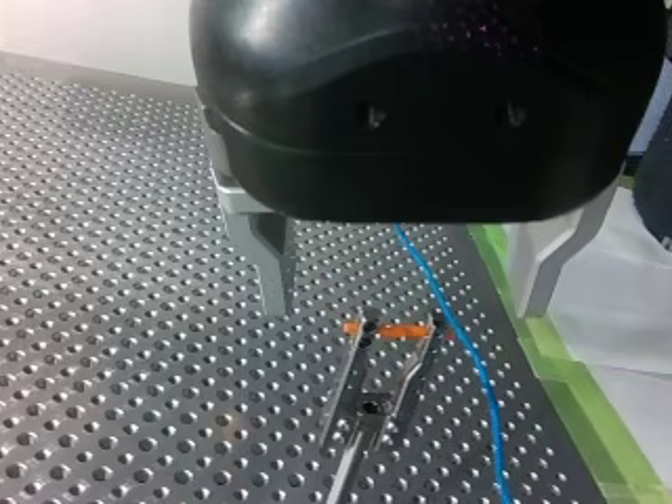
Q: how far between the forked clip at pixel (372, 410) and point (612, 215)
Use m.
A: That's roughly 0.680 m.
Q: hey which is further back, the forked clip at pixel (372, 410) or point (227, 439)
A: Point (227, 439), it's more distant.
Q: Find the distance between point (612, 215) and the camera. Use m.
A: Its depth is about 0.815 m.
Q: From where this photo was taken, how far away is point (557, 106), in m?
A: It's about 0.079 m away.
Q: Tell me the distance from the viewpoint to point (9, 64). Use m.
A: The camera is 0.732 m from point (9, 64).
